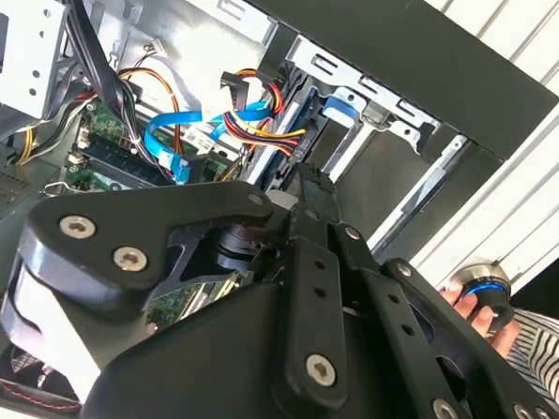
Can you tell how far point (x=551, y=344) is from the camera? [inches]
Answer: Approximately 24.3 inches
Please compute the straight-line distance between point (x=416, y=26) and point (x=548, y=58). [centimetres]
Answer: Approximately 25.2 centimetres
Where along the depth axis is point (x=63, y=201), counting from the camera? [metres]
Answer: Approximately 0.075 metres
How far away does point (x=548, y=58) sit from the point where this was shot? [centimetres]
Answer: Approximately 32.2 centimetres
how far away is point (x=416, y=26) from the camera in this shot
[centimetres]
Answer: Approximately 15.5 centimetres
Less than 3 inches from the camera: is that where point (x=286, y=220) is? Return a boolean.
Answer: False
